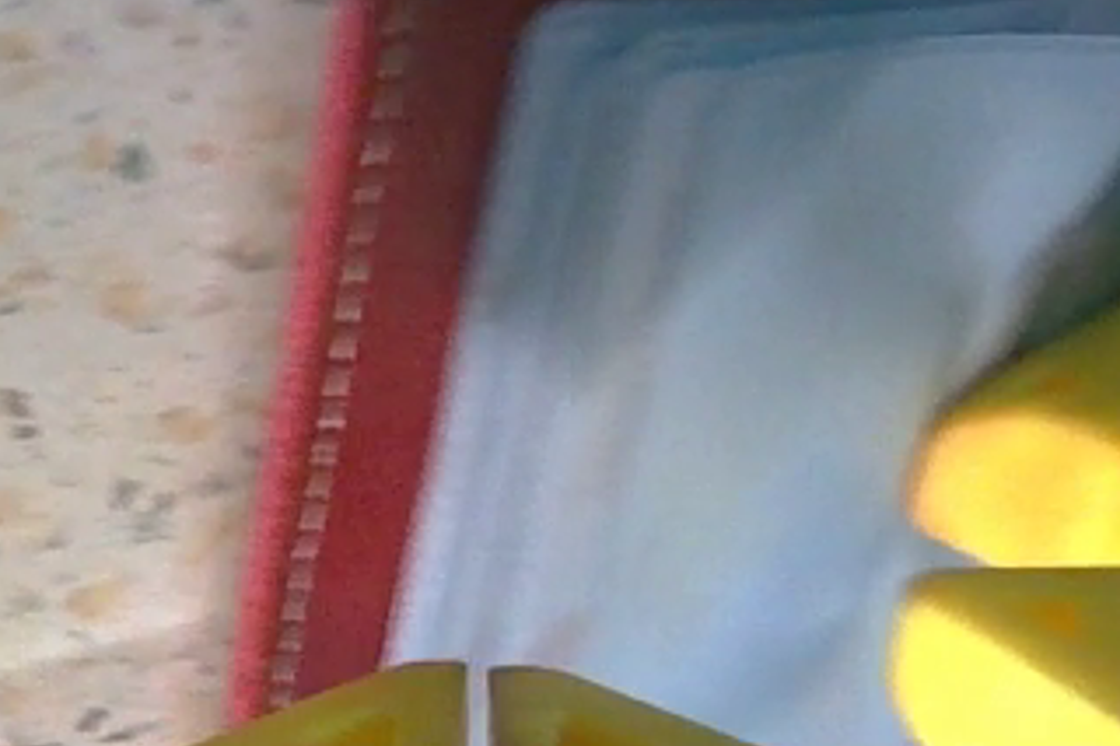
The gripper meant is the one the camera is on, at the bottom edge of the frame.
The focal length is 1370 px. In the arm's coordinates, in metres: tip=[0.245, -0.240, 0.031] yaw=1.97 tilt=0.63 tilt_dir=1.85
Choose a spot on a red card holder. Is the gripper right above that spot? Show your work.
Red card holder: pixel (439, 1)
Going straight down, the gripper lands at: (345, 584)
Offset right in the picture ≈ 0.010 m
Offset up in the picture ≈ 0.045 m
Picture right, in the arm's axes = (cos(yaw), sin(yaw)) = (cos(1.97), sin(1.97)) = (-0.389, 0.921)
Picture up, in the arm's axes = (-sin(yaw), cos(yaw)) = (-0.921, -0.389)
Move = offset right * picture right + offset up * picture up = 0.010 * (-0.389, 0.921) + 0.045 * (-0.921, -0.389) = (-0.045, -0.008) m
Target = tip + move = (0.245, -0.240) + (-0.045, -0.008) = (0.200, -0.248) m
Distance to move = sqrt((-0.045)^2 + (-0.008)^2) = 0.046 m
Lined up (within 0.02 m)? 0.046 >= 0.02, so no
